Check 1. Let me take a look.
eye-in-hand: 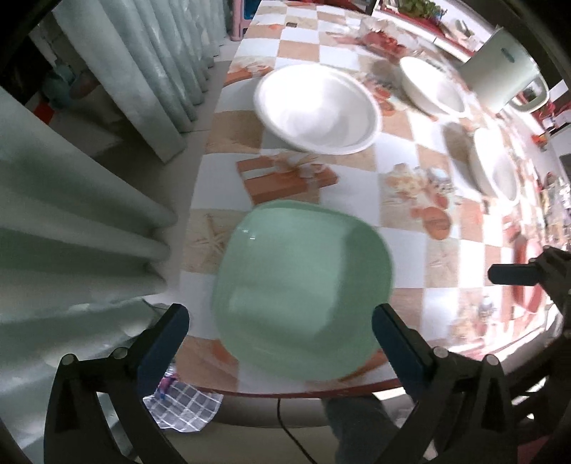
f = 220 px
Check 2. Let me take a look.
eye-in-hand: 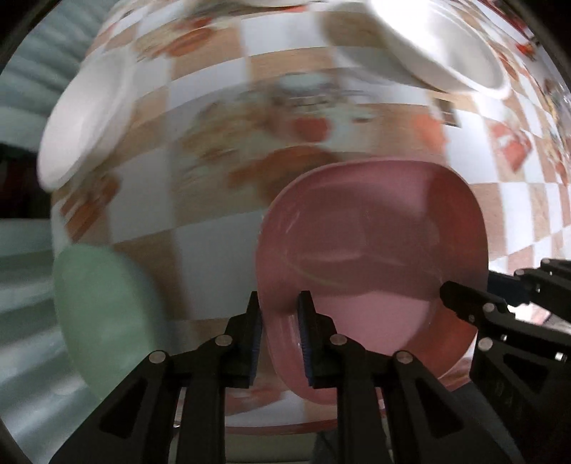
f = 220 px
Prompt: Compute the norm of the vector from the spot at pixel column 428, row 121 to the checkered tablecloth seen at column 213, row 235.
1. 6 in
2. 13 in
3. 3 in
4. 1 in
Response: 1. 6 in

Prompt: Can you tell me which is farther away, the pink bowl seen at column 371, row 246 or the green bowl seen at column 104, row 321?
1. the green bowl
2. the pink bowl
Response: 1. the green bowl

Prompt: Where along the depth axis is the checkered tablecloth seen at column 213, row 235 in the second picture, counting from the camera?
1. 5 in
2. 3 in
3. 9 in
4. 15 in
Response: 1. 5 in

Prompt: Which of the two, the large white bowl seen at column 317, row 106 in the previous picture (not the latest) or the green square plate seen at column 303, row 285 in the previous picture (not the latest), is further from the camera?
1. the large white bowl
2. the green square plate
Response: 1. the large white bowl

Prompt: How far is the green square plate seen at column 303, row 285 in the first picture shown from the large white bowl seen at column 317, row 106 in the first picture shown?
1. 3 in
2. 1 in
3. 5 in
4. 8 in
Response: 4. 8 in

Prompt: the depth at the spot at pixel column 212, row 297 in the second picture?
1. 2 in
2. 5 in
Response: 2. 5 in

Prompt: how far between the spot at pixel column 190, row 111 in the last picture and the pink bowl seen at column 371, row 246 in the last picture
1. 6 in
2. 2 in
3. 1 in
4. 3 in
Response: 1. 6 in

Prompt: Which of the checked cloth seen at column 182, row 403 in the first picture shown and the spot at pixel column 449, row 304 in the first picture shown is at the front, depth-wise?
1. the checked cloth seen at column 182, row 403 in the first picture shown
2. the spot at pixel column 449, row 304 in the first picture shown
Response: 2. the spot at pixel column 449, row 304 in the first picture shown

